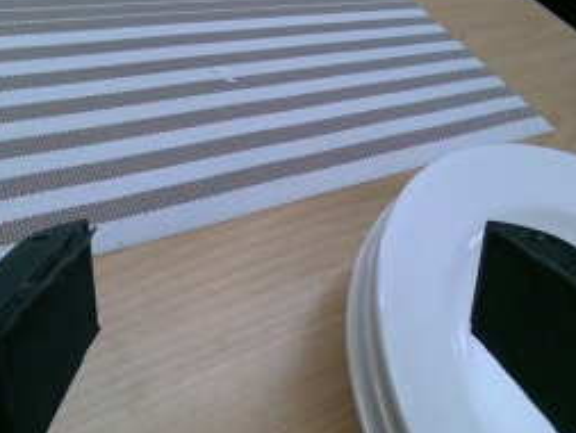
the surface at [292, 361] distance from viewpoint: 191 millimetres
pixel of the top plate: [556, 210]
